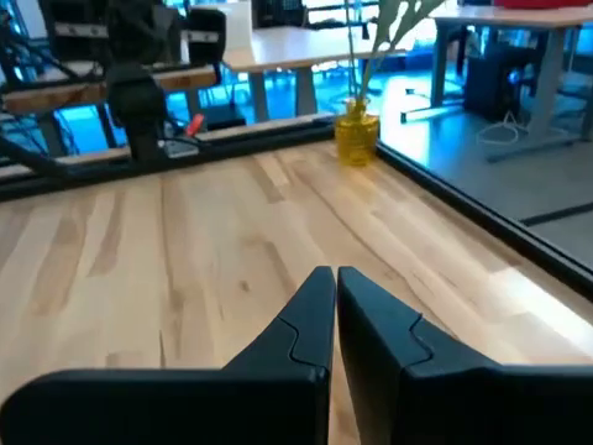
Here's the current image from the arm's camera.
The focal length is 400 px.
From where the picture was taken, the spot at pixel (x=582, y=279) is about 35 centimetres away.
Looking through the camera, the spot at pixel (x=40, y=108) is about 151 centimetres away.
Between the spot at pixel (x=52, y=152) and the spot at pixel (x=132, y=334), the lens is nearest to the spot at pixel (x=132, y=334).
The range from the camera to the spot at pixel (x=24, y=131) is 162 centimetres.
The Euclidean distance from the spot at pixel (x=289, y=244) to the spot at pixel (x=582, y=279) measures 29 centimetres.
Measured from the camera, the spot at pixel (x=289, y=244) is 46 centimetres away.
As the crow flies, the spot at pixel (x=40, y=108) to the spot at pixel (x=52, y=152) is 18 centimetres.
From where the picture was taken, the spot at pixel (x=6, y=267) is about 47 centimetres away.
